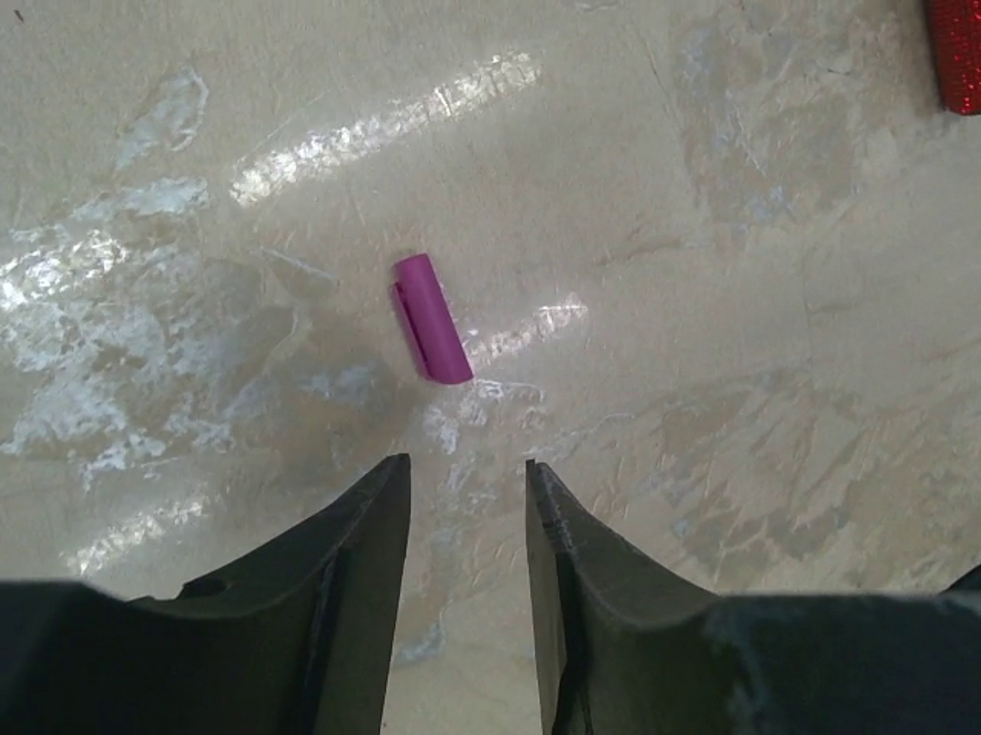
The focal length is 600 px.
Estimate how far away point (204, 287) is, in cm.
17.0
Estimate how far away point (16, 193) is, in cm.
15.2
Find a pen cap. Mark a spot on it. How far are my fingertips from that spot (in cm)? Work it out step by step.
Where the fingertips would meet: at (467, 471), depth ≈ 14.8 cm
Pen cap: at (431, 319), depth ≈ 18.2 cm
Forward = object depth − fingertip depth = 18.2 − 14.8 = 3.4 cm
Right of the fingertips ≈ -1.3 cm
Down from the fingertips ≈ -4.1 cm
Distance = √(forward² + right² + down²) = √(3.4² + (-1.3)² + (-4.1)²) = 5.5 cm
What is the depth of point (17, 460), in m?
0.16
